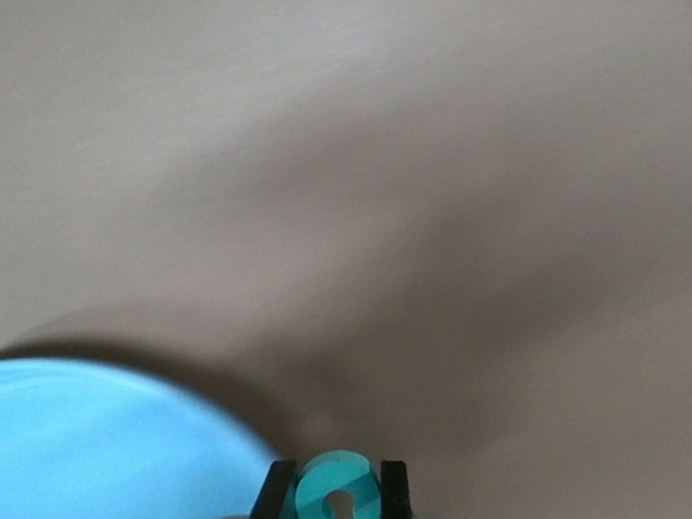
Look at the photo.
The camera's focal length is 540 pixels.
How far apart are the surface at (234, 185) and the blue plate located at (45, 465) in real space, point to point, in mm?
~140 millimetres.

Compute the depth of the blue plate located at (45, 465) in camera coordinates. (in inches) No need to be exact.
~9 inches.

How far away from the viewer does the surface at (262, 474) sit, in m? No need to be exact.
~0.21 metres.

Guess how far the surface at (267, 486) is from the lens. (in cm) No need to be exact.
~14 centimetres.

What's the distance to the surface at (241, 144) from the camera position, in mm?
~199 millimetres.

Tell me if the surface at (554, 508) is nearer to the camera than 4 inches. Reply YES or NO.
NO.

